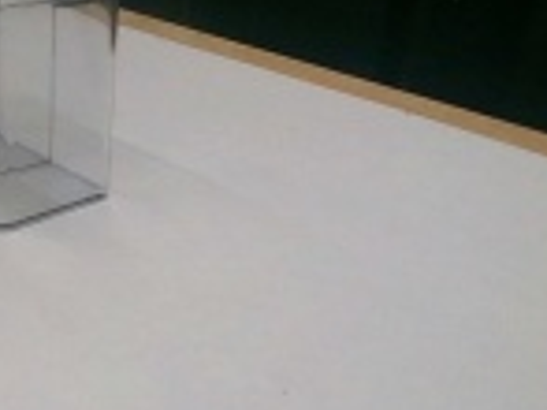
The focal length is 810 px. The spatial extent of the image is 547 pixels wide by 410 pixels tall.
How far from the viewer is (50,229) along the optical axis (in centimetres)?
30.2

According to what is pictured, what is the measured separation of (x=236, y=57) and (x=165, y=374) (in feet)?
1.288

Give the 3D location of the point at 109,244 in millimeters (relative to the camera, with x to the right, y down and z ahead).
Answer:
(-62, 15, 300)

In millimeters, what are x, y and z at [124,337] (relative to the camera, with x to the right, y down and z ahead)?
(-46, 41, 248)

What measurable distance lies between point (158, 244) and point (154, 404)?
0.093 meters

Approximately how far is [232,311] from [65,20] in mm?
119

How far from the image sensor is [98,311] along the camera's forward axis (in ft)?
0.846

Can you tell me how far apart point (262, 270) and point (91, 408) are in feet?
0.327

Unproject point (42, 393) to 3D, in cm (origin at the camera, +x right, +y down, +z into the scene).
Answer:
(-6.4, 5.2, 21.8)

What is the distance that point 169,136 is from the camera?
40.9 cm

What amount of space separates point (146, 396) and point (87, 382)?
0.058 feet

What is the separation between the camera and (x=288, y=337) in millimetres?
263

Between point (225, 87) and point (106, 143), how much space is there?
182mm

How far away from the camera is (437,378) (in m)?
0.256

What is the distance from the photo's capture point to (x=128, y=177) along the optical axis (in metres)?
0.355

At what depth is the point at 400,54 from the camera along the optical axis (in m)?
1.582

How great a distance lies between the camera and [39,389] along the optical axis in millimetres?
219

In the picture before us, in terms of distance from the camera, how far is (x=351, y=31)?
1523mm
